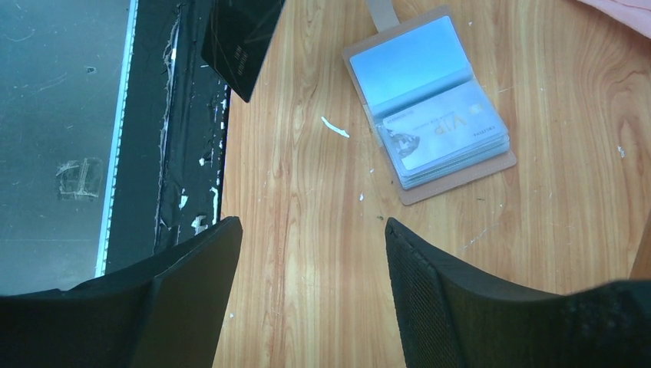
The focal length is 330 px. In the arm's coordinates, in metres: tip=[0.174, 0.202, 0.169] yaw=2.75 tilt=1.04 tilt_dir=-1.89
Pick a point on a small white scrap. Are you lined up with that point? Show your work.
Small white scrap: at (342, 133)
Spot straight below the gripper: (338, 232)
Gap right in the image ≈ 0.005 m
Gap up in the image ≈ 0.093 m
Image right, in the arm's axes = (cos(yaw), sin(yaw)) = (cos(2.75), sin(2.75)) = (-0.924, 0.382)
Image up, in the arm's axes = (-sin(yaw), cos(yaw)) = (-0.382, -0.924)
Move = gap right × image right + gap up × image up = 0.005 × (-0.924, 0.382) + 0.093 × (-0.382, -0.924) = (-0.040, -0.084) m
New position = tip + move = (0.174, 0.202) + (-0.040, -0.084) = (0.134, 0.118) m
Length of the move = √((-0.040)² + (-0.084)²) = 0.093 m
Lined up (within 0.02 m)? 0.093 ≥ 0.02, so no
